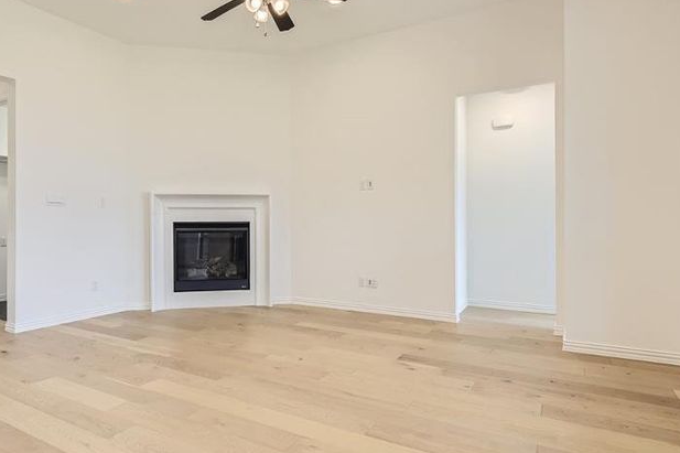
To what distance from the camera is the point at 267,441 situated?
85.3 inches

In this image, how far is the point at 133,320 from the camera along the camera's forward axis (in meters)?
4.64

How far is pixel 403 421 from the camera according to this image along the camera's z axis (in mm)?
2390

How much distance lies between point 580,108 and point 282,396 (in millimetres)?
3094

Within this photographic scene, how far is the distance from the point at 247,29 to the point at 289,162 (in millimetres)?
1634

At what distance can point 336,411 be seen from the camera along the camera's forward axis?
8.20 feet

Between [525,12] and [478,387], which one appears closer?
[478,387]

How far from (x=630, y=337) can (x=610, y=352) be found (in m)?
0.18

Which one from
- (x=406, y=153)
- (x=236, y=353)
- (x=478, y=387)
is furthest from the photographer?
(x=406, y=153)

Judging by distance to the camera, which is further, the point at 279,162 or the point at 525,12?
the point at 279,162

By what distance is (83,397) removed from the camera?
2.67 metres

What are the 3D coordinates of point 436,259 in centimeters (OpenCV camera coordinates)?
(103, 35, 469)

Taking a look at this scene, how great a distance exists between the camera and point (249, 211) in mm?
5450

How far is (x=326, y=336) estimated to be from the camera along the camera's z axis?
405 cm

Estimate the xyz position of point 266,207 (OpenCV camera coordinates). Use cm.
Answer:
(-95, -25, 546)

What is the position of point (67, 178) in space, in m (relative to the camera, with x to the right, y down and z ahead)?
(-2.93, -0.53, 4.54)

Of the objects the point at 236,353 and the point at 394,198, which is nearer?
the point at 236,353

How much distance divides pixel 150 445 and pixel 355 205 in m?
3.47

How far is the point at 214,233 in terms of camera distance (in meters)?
5.46

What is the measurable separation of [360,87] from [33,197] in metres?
3.67

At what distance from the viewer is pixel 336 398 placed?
8.80ft

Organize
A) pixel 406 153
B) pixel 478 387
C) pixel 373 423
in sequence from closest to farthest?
1. pixel 373 423
2. pixel 478 387
3. pixel 406 153

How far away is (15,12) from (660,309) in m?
6.12
